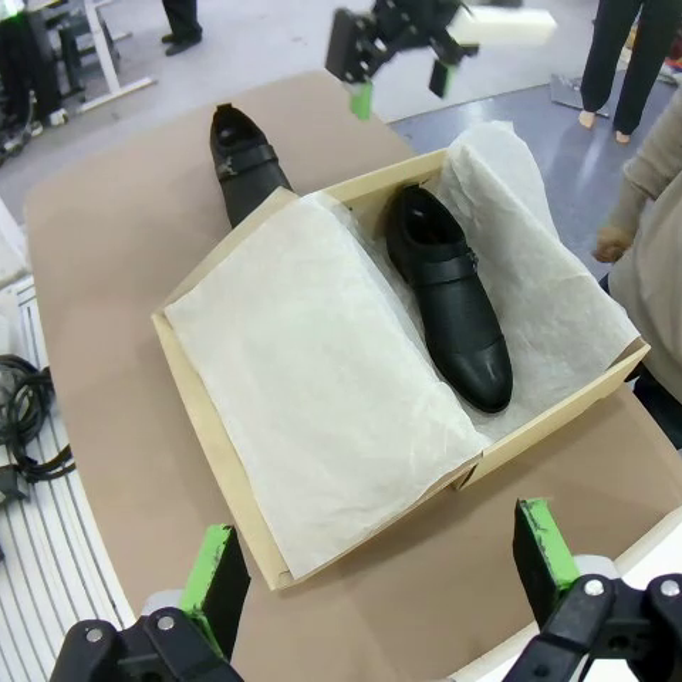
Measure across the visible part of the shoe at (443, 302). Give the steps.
Physical size: about 6.8 cm
Edge pixels: (420, 312), (482, 287)
Size in pixels = sqrt((482 - 420)^2 + (312 - 287)^2) = 67 px
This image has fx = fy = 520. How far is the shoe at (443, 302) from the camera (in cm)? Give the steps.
Depth = focal length * physical size / size in pixels = 520 * 6.8 / 67 = 52.8 cm
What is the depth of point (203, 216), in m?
0.69
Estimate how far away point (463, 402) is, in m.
0.52
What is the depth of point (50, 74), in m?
2.07
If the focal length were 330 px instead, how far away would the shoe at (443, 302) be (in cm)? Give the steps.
Depth = focal length * physical size / size in pixels = 330 * 6.8 / 67 = 33.5 cm
